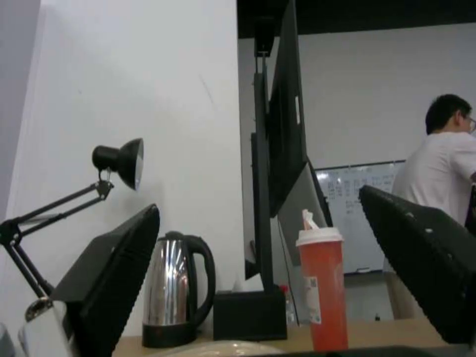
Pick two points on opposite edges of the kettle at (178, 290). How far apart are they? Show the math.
Actual size ≈ 19.2 cm
Opposite edges: (145, 288), (214, 293)
Apparent size = √((214 - 145)² + (293 - 288)²) = 69 px
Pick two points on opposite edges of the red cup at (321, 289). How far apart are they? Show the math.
Actual size ≈ 6.5 cm
Opposite edges: (305, 291), (343, 288)
Apparent size = √((343 - 305)² + (291 - 288)²) = 38 px
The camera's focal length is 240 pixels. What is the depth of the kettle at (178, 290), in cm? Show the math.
Distance = focal length · actual size / apparent size = 240 · 19.2 / 69 = 66.8 cm
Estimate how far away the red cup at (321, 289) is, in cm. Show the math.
Distance = focal length · actual size / apparent size = 240 · 6.5 / 38 = 41.1 cm
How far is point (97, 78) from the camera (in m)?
0.940
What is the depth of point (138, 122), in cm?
90.9
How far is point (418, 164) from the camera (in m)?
1.256
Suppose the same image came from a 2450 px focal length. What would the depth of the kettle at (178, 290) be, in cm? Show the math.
Distance = focal length · actual size / apparent size = 2450 · 19.2 / 69 = 681.7 cm
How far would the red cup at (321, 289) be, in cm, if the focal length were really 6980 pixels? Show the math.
Distance = focal length · actual size / apparent size = 6980 · 6.5 / 38 = 1193.9 cm
